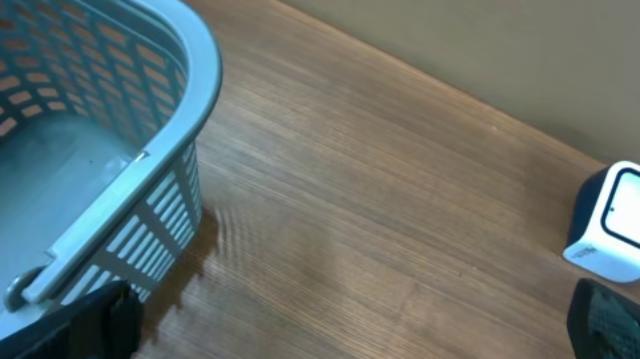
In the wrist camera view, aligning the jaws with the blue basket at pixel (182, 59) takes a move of 109 millimeters left and 5 millimeters up.
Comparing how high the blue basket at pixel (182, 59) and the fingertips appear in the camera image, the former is higher.
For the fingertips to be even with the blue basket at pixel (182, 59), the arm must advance 200 millimeters.
